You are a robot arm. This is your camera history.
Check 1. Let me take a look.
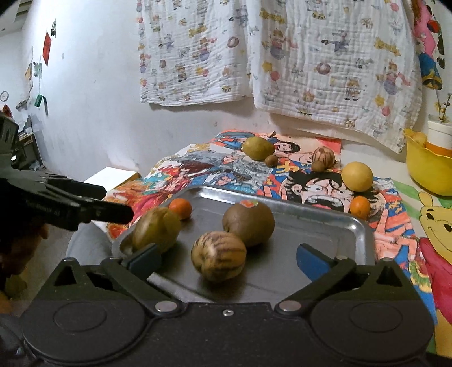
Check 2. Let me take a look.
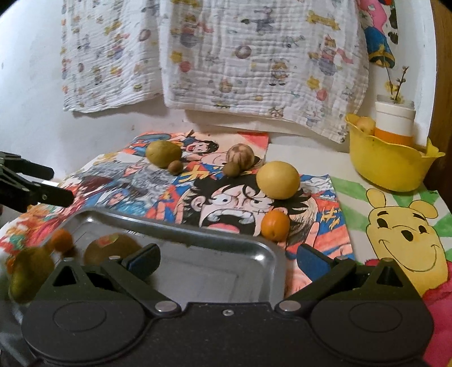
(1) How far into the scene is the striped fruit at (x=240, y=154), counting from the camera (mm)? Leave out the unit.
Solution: 364
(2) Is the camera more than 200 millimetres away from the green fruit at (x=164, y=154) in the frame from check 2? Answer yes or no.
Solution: Yes
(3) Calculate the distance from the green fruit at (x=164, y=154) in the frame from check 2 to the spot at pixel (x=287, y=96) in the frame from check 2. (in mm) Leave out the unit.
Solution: 281
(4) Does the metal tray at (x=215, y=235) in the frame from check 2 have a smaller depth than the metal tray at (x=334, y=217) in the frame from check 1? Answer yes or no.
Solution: Yes
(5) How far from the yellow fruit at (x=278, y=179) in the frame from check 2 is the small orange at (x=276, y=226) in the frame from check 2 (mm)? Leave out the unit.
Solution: 80
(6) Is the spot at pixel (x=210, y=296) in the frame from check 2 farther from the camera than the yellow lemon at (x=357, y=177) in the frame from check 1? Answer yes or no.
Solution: No
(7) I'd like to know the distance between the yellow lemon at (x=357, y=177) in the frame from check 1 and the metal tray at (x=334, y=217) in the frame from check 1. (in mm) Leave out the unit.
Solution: 109
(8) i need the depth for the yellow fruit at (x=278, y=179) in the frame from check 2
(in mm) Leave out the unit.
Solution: 280
